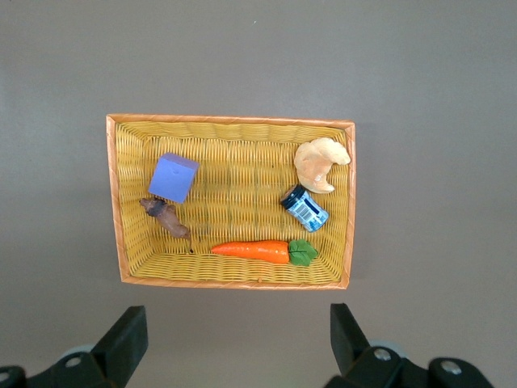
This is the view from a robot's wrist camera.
From the jaws, how far left or right is the purple block in centimeters? 12.3 cm left.
Which way, up or down in its own camera frame, should the end effector shift to point directly at the yellow basket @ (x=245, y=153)? Up.
aligned with the carrot @ (x=273, y=250) within 4.6 cm? No.
Along the approach axis only, how far from the fingertips to the purple block in centimeters? 34.9 cm.
Is the carrot @ (x=273, y=250) still farther away than 20 cm along the line the tool tip is pointing? Yes.
